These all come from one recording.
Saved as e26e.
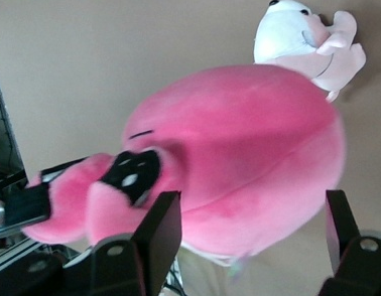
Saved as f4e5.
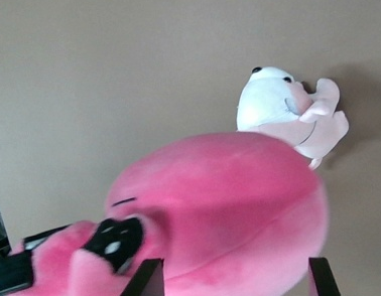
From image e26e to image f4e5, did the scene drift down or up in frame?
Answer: down
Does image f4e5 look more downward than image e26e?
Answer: no
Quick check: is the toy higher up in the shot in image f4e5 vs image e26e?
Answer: no
